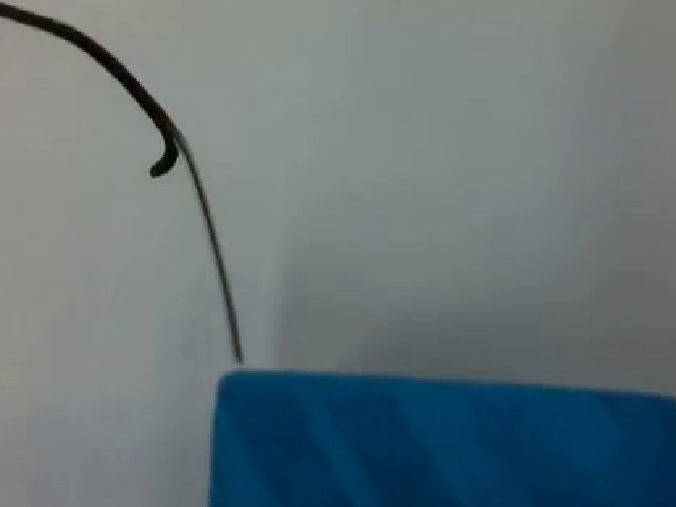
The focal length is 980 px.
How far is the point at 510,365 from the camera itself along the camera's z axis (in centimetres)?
15.5

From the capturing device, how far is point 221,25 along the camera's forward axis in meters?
0.172

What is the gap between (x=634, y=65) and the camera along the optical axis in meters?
0.162

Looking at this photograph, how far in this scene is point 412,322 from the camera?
0.519ft

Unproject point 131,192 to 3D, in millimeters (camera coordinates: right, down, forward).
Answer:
(-35, -10, 168)

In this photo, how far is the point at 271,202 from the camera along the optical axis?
16.5 cm

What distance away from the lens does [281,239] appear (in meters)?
0.164

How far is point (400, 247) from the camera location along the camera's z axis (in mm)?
161

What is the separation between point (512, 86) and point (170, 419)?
0.078 meters

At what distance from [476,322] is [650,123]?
42 millimetres

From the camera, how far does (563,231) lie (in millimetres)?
158

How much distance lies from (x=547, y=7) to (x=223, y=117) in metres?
0.057

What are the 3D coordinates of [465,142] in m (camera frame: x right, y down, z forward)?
(0.021, -0.018, 0.163)

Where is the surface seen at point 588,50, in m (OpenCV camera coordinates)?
(0.041, -0.033, 0.163)

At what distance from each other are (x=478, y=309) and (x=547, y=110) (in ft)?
0.114

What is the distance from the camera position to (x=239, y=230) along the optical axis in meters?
0.165

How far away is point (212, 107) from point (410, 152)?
0.035m
